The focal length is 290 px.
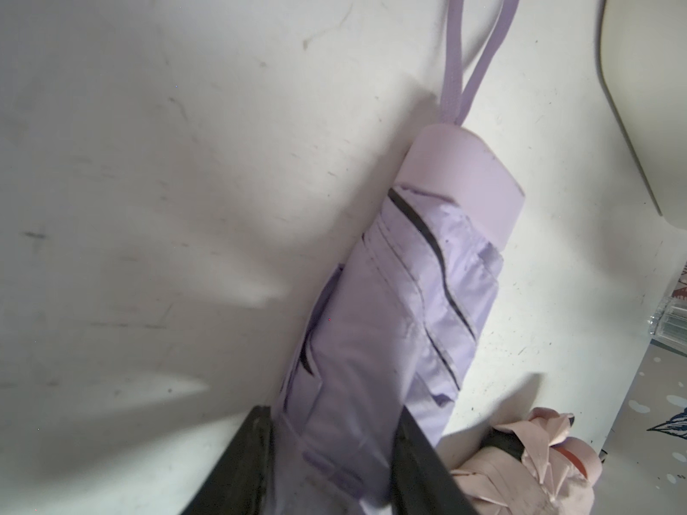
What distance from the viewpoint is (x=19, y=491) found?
0.233 feet

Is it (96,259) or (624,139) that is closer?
(96,259)

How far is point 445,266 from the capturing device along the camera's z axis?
0.295 feet

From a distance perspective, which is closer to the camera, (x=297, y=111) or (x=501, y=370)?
(x=297, y=111)

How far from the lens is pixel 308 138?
0.283 ft

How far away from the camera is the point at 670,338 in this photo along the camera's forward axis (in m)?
0.476

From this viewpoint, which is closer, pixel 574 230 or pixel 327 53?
pixel 327 53

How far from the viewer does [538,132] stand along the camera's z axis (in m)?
0.155

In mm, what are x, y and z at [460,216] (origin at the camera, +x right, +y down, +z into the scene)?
(36, -12, 92)

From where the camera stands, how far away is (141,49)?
0.060 meters

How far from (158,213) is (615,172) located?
0.980ft

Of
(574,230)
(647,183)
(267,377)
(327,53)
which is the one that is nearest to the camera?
(327,53)

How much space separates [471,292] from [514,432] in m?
0.184

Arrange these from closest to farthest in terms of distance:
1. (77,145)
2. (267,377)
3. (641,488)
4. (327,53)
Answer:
(77,145) < (327,53) < (267,377) < (641,488)

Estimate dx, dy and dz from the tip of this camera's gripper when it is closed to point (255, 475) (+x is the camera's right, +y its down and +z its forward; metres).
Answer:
(-0.018, 0.004, -0.021)

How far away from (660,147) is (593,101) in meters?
0.072

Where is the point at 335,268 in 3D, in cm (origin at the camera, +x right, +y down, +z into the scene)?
(-0.3, 0.4, 10.3)

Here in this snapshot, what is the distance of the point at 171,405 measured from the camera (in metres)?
0.087

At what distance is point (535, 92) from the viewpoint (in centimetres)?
14.4

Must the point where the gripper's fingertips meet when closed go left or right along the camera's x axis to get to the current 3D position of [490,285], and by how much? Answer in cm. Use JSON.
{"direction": "right", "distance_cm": 5.4}

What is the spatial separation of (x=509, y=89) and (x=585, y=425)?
1.605ft

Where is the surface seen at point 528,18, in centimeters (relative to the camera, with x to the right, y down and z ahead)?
(7.9, -9.6, 12.6)

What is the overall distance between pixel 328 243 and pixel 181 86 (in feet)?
0.193

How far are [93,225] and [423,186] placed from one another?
0.290 ft

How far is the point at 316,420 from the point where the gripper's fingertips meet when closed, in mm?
16

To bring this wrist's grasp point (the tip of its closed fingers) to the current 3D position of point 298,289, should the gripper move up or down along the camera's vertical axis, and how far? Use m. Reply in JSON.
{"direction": "up", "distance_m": 0.038}

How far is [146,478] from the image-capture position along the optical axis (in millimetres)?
89
